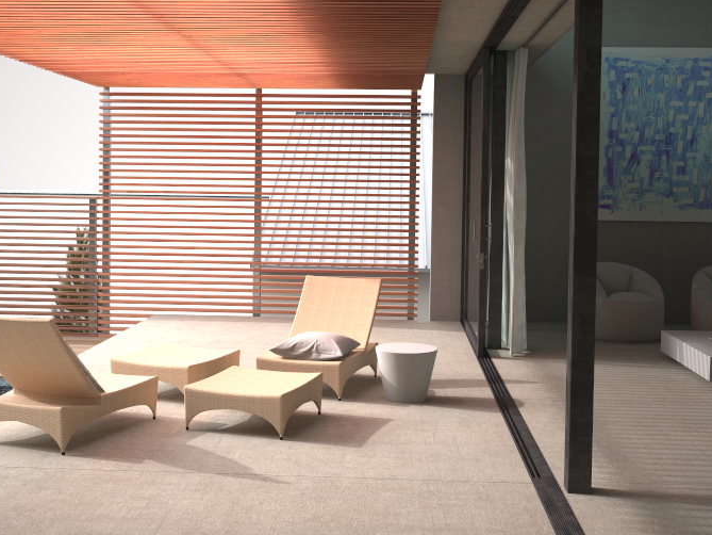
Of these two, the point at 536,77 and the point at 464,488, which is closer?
the point at 464,488

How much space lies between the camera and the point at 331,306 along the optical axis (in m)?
8.08

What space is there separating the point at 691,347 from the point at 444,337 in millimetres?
2785

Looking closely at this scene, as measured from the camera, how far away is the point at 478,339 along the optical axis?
8.92 meters

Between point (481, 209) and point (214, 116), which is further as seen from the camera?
point (214, 116)

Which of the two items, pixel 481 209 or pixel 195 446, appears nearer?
pixel 195 446

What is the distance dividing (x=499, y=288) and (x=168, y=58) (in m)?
3.88

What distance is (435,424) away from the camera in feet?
21.3

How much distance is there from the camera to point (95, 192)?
20.3 meters

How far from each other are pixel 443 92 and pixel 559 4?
4.48 meters

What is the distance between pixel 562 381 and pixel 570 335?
3062mm

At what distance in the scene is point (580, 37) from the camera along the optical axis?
15.9ft

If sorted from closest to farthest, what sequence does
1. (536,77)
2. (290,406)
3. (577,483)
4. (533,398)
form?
1. (577,483)
2. (290,406)
3. (533,398)
4. (536,77)

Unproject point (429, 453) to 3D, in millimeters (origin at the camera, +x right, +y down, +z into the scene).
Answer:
(448, 1130, 5812)

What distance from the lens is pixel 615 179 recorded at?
11167mm

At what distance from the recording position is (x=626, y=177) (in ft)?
36.6

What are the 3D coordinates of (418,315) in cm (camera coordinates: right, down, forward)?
(97, 74, 1461)

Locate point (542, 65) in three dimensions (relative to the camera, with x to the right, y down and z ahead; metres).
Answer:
(2.22, -2.41, 11.12)

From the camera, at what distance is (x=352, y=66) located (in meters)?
9.07

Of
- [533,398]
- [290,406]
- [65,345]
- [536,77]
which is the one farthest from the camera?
[536,77]

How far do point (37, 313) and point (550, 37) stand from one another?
7.14 m

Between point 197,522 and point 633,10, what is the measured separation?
872 centimetres

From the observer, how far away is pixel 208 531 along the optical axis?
176 inches
